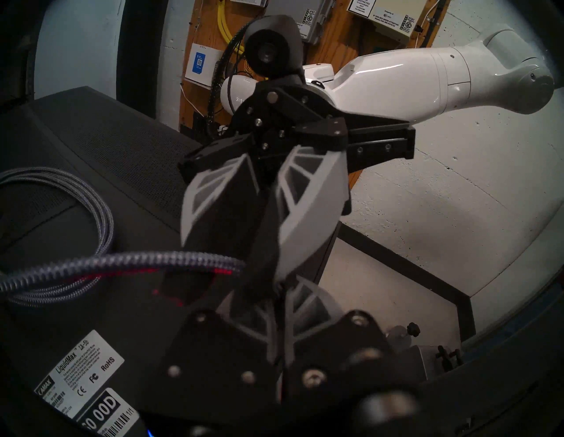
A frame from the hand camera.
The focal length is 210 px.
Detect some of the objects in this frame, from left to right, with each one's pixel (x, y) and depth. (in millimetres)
white electrical box: [203, 60], 1026 mm
yellow cable: [223, 26], 937 mm
gray electrical box: [310, 16], 691 mm
wooden board: [346, 36], 775 mm

